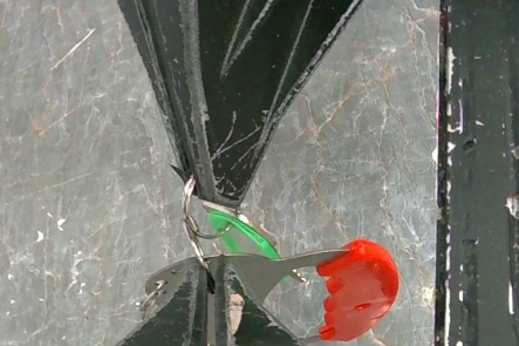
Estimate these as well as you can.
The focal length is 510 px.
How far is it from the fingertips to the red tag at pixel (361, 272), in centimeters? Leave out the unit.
5.8
